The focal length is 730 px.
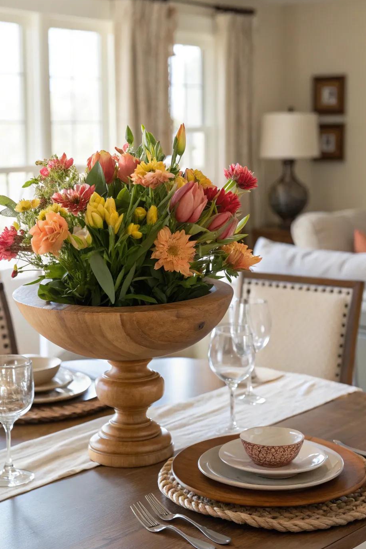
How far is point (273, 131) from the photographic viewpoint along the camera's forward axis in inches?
247

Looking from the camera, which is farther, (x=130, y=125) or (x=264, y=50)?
(x=264, y=50)

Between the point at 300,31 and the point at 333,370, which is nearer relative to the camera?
the point at 333,370

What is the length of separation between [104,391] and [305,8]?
6391 mm

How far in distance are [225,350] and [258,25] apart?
5809 mm

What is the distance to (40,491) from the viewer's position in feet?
4.02

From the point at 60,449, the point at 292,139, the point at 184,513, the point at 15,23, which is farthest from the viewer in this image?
the point at 292,139

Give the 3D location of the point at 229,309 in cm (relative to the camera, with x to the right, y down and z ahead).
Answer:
(14, 10, 218)

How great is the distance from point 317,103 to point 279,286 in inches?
203

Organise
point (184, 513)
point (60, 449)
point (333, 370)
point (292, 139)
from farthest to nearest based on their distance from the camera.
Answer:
point (292, 139) > point (333, 370) > point (60, 449) > point (184, 513)

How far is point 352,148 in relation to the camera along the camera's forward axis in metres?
6.91

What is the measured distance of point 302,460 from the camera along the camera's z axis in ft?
3.99

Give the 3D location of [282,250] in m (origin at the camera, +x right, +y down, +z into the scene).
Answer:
(0.47, -0.11, 3.48)

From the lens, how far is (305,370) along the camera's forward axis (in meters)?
2.14

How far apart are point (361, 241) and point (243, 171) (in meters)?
2.89

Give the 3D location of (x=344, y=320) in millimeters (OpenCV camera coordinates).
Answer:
(460, 131, 2086)

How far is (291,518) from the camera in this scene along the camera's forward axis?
1.09 m

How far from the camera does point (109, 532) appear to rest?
42.6 inches

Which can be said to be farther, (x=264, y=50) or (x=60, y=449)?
(x=264, y=50)

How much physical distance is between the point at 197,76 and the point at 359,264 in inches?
136

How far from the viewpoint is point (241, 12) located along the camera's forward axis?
625cm

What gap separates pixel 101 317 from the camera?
1.20m

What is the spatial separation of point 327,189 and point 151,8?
2656 millimetres
